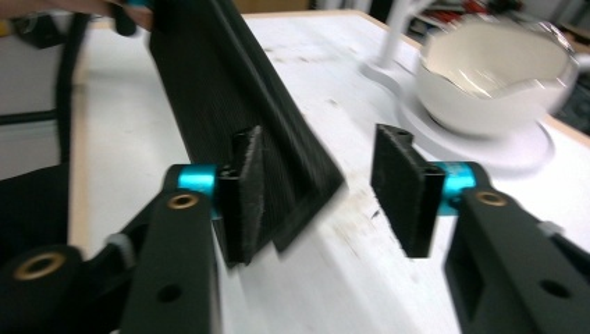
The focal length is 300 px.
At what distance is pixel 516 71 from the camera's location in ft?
1.04

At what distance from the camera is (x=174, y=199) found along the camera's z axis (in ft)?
0.24

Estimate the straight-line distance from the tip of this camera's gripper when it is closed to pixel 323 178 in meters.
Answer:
0.02

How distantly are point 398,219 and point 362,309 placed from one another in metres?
0.12

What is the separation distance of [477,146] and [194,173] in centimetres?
30.6

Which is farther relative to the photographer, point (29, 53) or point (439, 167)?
point (29, 53)

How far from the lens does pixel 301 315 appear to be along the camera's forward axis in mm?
181

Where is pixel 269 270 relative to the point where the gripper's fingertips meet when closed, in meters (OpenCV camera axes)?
(-0.026, 0.062, 0.087)

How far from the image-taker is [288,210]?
14.4 cm

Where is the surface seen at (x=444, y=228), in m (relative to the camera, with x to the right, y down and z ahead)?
(0.119, 0.050, 0.239)

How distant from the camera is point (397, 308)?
7.47 inches

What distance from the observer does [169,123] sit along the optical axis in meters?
0.30

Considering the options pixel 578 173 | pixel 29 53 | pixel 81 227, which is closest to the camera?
pixel 81 227

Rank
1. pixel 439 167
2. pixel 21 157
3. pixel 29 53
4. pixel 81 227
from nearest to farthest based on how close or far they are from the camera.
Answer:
1. pixel 439 167
2. pixel 81 227
3. pixel 21 157
4. pixel 29 53

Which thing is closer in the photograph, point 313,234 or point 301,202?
point 301,202

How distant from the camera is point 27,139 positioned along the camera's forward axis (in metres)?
1.12

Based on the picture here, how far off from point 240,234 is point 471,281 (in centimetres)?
5.6

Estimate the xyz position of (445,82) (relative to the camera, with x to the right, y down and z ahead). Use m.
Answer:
(0.140, -0.077, 0.278)

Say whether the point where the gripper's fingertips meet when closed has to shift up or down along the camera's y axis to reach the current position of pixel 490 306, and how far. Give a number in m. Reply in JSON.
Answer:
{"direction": "down", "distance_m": 0.020}

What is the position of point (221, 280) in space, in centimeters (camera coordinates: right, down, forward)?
(-4.6, 7.2, 19.2)

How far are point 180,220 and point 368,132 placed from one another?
0.28m

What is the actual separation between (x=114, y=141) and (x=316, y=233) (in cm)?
20.3

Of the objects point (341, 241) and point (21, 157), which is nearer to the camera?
point (341, 241)

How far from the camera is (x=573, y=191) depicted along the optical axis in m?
0.29

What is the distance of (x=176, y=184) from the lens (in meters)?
0.09

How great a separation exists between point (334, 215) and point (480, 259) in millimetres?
179

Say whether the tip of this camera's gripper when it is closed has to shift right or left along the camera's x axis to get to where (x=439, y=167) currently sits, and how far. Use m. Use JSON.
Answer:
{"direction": "right", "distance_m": 0.029}
